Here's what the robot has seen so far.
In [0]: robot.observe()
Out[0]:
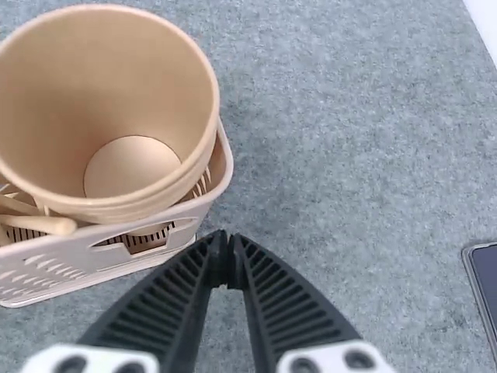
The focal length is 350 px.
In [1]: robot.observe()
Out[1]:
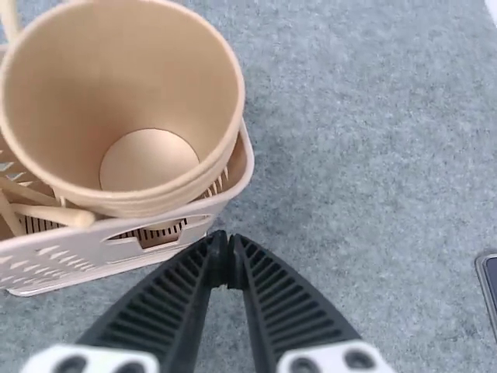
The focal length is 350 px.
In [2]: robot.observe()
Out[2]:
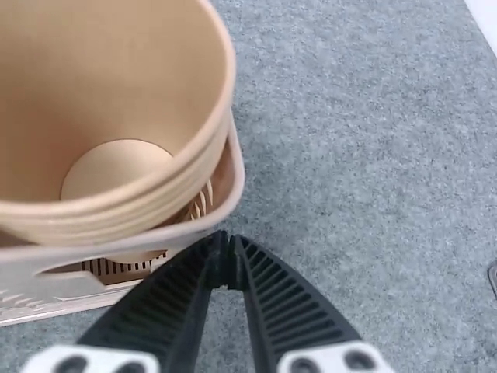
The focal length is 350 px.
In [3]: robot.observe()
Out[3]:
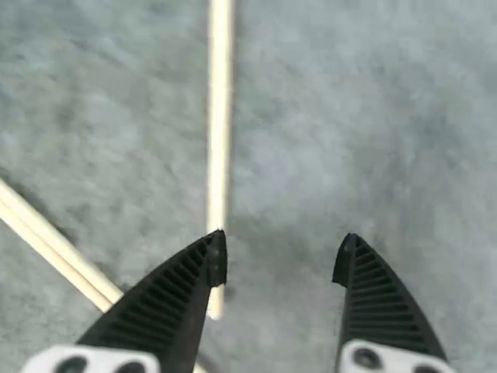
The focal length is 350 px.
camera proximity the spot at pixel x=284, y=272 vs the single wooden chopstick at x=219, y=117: The single wooden chopstick at x=219, y=117
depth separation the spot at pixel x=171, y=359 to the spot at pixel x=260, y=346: 0.104m
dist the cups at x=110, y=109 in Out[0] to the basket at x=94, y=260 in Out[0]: 0.080m
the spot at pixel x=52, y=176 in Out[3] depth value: 0.145m
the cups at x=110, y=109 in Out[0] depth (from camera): 0.172m
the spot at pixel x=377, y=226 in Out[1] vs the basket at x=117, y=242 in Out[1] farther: The spot at pixel x=377, y=226 in Out[1]
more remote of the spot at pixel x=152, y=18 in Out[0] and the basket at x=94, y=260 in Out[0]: The basket at x=94, y=260 in Out[0]
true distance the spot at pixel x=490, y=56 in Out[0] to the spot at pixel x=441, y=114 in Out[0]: 0.132m
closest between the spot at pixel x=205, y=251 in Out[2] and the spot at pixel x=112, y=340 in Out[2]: The spot at pixel x=112, y=340 in Out[2]
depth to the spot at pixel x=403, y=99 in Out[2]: 0.355m
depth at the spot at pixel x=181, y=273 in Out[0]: 0.112m
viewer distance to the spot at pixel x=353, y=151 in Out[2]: 0.317m
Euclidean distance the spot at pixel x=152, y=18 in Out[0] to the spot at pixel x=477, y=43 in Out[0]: 0.464m
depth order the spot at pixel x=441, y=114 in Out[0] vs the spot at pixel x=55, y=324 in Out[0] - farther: The spot at pixel x=441, y=114 in Out[0]
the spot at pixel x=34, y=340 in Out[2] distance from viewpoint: 0.212m
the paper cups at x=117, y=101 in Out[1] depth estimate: 0.164m
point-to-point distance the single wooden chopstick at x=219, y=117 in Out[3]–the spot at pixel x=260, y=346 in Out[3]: 0.121m
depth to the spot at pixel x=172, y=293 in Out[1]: 0.102m
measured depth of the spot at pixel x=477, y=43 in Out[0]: 0.441m
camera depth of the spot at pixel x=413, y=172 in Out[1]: 0.348m
